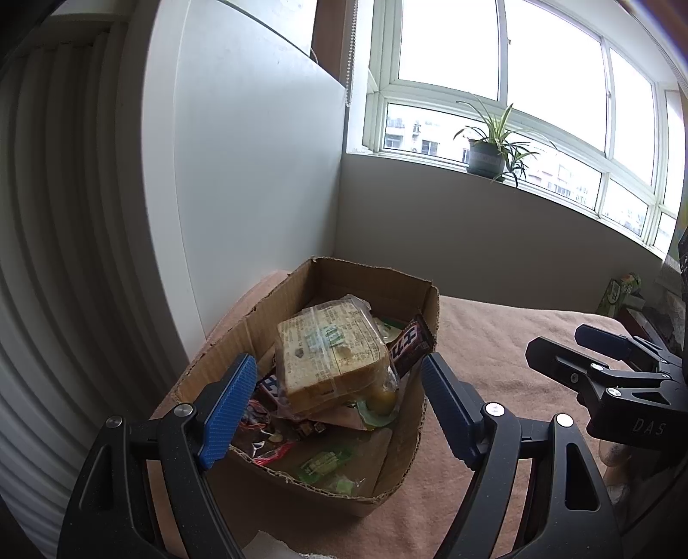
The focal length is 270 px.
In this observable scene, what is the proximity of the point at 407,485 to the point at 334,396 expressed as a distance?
0.10 m

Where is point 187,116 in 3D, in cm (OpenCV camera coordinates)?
(-13.1, -14.6, 16.6)

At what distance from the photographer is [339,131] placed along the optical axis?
64.2 centimetres

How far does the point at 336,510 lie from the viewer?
13.1 centimetres

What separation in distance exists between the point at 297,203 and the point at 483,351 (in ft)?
1.31

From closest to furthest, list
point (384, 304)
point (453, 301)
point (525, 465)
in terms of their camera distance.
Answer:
1. point (525, 465)
2. point (384, 304)
3. point (453, 301)

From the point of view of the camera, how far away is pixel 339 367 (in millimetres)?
182

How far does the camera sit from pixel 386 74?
3.589 ft

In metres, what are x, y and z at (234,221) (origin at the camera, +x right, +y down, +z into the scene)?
(-0.125, -0.076, 0.290)

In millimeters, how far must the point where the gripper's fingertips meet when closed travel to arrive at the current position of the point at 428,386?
49

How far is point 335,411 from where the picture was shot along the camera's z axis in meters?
0.20

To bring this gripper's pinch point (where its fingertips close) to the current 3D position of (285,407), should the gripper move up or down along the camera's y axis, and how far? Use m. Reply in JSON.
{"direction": "down", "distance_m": 0.053}

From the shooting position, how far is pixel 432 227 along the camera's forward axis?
0.75 m

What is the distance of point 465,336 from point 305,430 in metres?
0.24

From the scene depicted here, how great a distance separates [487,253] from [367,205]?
411mm

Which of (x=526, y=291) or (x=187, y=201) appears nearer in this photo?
(x=187, y=201)

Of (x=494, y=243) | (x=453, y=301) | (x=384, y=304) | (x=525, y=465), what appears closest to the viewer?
(x=525, y=465)

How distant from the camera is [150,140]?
0.13 meters

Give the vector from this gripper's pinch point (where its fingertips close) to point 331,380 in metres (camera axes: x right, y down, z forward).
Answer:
(-0.005, 0.031, 0.044)

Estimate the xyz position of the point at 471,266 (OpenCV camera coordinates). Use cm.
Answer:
(42.1, -5.9, 77.0)

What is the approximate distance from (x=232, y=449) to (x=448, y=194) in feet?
2.53

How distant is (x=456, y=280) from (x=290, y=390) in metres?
0.76

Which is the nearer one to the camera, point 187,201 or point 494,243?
point 187,201

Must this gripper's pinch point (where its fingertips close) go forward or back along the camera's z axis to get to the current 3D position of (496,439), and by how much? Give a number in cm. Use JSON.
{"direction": "back", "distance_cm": 7.4}

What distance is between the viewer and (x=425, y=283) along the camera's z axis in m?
0.31

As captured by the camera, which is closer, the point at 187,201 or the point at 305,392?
the point at 305,392

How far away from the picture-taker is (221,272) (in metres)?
0.28
